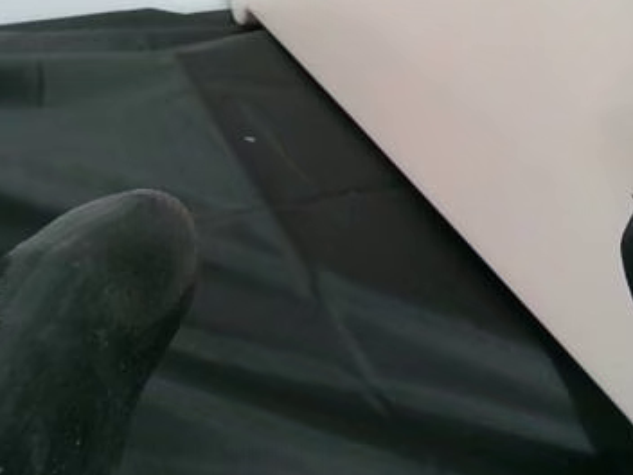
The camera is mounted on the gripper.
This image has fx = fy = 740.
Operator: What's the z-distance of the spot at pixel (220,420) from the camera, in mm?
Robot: 218 mm
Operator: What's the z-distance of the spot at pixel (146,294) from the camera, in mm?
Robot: 85 mm
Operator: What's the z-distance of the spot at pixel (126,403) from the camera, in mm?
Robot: 81 mm
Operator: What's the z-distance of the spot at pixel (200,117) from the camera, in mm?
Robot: 399 mm
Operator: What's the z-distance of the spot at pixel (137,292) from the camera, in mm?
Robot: 82 mm
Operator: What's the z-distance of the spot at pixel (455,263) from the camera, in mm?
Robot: 281 mm
